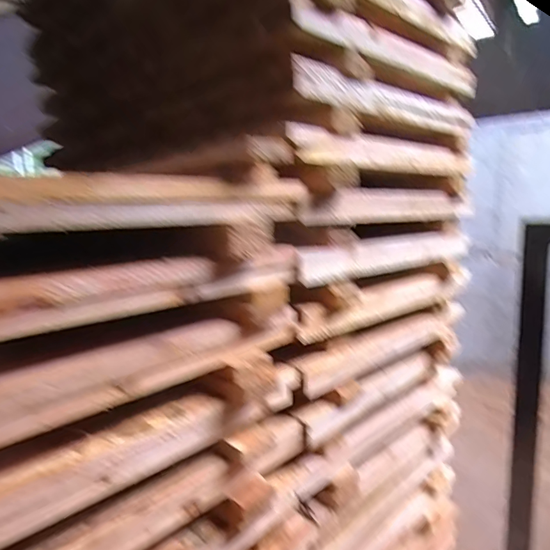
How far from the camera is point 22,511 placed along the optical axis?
1.060ft

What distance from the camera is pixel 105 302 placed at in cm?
35.7

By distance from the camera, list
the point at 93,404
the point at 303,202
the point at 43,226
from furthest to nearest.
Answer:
the point at 303,202 > the point at 93,404 > the point at 43,226

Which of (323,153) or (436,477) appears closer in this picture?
(323,153)

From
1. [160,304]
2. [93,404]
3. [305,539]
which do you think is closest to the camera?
[93,404]

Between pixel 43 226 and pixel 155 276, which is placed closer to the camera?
pixel 43 226

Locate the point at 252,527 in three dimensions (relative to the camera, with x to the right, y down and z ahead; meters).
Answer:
(-0.026, 0.300, 0.510)

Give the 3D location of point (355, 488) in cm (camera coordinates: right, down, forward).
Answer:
(12.1, 32.2, 64.8)

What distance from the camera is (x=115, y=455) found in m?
0.375

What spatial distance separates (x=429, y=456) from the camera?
0.867 m

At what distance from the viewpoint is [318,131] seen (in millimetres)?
521

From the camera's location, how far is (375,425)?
708 millimetres

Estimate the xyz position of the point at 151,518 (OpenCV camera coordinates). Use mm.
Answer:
(-119, 236, 415)

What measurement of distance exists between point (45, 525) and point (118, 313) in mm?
172

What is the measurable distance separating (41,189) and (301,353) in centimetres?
37.5

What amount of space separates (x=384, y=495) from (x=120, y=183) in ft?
2.254

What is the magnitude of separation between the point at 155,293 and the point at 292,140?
9.42 inches

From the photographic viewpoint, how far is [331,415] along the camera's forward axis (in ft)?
1.990

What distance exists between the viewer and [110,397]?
1.201 feet

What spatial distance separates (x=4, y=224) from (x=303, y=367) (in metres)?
0.388

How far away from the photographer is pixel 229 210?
0.425m

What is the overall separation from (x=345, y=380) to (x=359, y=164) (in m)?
0.304
